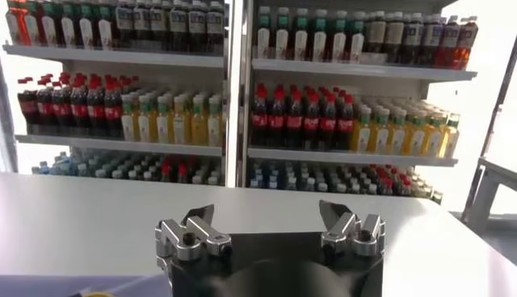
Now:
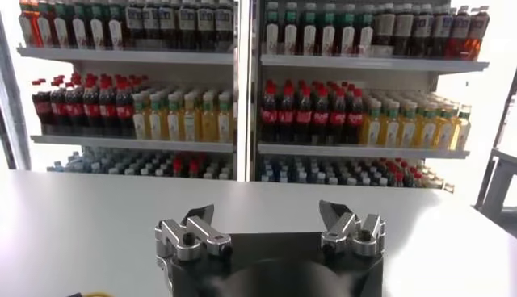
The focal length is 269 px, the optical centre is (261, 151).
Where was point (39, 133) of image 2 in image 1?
[24, 133]
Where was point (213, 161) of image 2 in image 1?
[203, 163]
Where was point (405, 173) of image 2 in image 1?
[394, 180]
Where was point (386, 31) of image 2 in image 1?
[377, 39]
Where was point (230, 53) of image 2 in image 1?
[221, 56]
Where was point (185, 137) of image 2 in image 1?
[174, 140]
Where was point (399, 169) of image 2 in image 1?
[389, 175]
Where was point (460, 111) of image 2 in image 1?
[448, 119]
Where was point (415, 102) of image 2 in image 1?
[405, 109]
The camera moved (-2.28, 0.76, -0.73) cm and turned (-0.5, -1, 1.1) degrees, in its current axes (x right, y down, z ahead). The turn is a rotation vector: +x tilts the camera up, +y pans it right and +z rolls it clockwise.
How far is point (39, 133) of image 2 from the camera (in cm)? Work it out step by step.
Match in image 1: (24, 133)
Lens distortion: small
Corrected for the turn = (24, 133) rotated by (0.5, 1, -1.1) degrees = (32, 135)
Disparity in x = 32 - 39 = -7 px, too small to triangulate
Estimated depth: about 117.8 cm
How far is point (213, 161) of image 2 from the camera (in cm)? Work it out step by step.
Match in image 1: (203, 163)
Lens distortion: small
Corrected for the turn = (203, 163) rotated by (0.5, 1, -1.1) degrees = (208, 162)
Disparity in x = 208 - 213 = -5 px, too small to triangulate
Estimated depth: about 133.4 cm
